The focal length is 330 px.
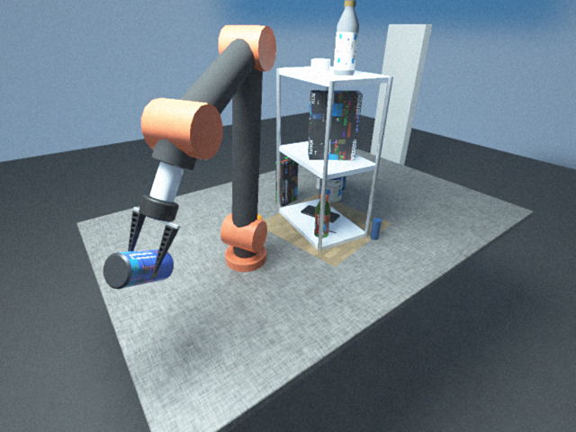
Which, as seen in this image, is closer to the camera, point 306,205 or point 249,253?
point 249,253

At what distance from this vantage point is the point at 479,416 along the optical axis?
1483 millimetres

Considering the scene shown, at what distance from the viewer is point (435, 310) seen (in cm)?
204.3

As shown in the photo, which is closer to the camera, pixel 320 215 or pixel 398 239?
pixel 320 215

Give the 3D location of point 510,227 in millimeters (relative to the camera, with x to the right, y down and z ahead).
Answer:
(872, 44, 1277)

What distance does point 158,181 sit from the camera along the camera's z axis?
61.1 cm

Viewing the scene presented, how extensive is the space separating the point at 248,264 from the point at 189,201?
572mm

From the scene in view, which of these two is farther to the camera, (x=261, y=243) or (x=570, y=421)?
(x=570, y=421)

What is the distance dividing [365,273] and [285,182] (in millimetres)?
523

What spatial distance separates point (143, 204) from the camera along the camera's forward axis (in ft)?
1.99

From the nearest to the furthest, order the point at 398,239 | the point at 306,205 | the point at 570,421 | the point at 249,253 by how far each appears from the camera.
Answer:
the point at 249,253
the point at 398,239
the point at 306,205
the point at 570,421

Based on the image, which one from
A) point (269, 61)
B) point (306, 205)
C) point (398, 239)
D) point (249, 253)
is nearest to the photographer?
point (269, 61)

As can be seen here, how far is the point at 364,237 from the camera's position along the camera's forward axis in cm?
119.8

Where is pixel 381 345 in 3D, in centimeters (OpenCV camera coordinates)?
(51.7, 71.7, 181.1)

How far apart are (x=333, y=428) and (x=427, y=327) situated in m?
0.84

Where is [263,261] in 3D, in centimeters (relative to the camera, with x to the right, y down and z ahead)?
(-7.9, 14.5, 104.0)

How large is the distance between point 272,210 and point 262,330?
2.070ft

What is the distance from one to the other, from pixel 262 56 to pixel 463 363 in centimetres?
178.7

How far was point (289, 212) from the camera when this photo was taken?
1320 mm

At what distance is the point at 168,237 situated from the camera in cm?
61.5

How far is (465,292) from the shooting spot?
2.19 m

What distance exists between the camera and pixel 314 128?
1.04 m

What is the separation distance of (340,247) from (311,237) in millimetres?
109
